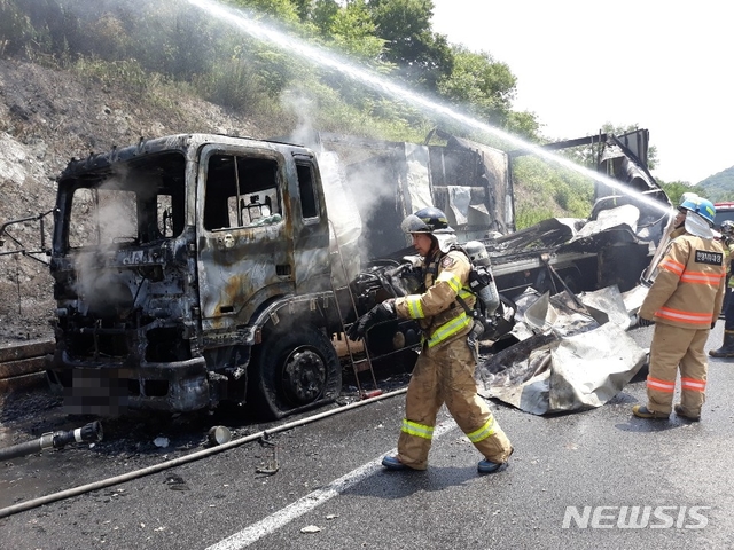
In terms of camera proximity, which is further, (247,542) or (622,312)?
(622,312)

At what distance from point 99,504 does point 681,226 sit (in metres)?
4.76

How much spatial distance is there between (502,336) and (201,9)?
1208cm

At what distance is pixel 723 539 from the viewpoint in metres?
2.83

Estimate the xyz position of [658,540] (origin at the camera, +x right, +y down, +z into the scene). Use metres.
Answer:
(1.35, 1.23, 2.86)

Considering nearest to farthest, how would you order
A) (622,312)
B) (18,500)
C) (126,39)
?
1. (18,500)
2. (622,312)
3. (126,39)

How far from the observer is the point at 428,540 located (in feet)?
9.54

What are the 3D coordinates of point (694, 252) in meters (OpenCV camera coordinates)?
(2.55, -0.17, 4.82)

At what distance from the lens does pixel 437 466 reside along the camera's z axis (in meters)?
3.92

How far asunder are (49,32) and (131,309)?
10.1 meters

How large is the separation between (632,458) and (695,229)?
2.03m

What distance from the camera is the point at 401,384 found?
20.6 feet

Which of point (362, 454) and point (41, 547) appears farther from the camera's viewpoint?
point (362, 454)

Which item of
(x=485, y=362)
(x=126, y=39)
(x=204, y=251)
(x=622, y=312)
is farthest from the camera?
(x=126, y=39)

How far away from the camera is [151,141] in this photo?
15.8 ft

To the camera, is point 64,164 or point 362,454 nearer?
point 362,454

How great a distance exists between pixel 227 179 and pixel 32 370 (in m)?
2.79

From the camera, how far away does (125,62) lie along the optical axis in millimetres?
13062

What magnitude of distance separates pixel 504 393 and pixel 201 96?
1131 cm

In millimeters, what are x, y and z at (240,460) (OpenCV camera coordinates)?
(-854, 1248, 4172)

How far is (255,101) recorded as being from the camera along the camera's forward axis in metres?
15.1

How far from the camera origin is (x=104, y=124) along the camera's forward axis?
11234 millimetres

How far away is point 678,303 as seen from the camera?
4816 mm
